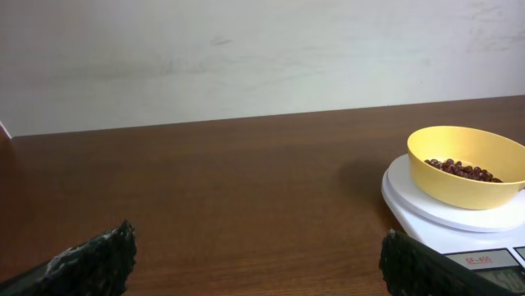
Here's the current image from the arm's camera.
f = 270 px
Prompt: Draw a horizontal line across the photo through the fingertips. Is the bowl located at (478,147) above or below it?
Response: above

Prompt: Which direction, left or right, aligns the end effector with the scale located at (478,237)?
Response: right

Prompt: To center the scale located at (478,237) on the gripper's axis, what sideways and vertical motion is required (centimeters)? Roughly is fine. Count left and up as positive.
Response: (-22, -12)

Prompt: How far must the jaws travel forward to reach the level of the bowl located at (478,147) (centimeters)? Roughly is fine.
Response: 22

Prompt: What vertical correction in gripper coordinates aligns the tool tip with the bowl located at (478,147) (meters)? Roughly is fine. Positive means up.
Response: -0.07

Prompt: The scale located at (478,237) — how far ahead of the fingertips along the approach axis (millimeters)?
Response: 129

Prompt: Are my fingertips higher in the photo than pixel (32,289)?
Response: yes

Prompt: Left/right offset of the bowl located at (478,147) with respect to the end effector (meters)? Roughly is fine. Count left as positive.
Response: -0.27

